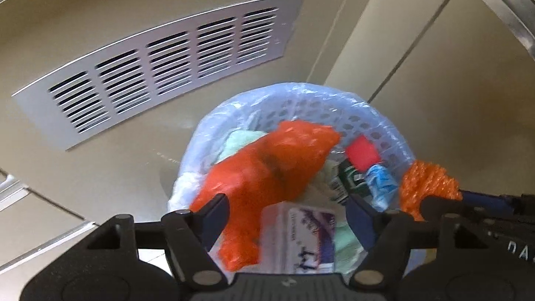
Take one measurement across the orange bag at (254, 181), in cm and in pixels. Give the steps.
Real span ≈ 6.0 cm
Endpoints: (222, 160), (283, 201)
Span in pixels = √((283 − 222)² + (201 − 160)²) = 73 px
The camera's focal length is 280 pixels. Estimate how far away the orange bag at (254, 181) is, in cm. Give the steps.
Depth = focal length × real span / span in pixels = 280 × 6.0 / 73 = 23.0 cm
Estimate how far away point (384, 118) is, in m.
0.299
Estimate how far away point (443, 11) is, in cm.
21.1
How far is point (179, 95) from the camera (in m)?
0.228
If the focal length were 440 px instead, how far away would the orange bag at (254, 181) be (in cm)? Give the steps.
Depth = focal length × real span / span in pixels = 440 × 6.0 / 73 = 36.2 cm
